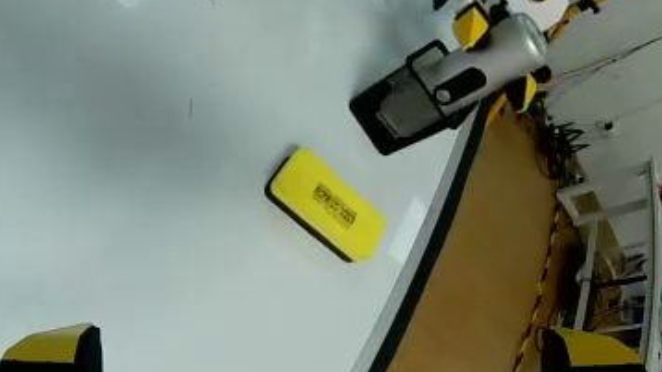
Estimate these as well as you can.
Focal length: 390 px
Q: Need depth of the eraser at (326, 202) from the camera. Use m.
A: 0.335m
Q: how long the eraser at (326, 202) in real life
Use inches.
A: 4.5in
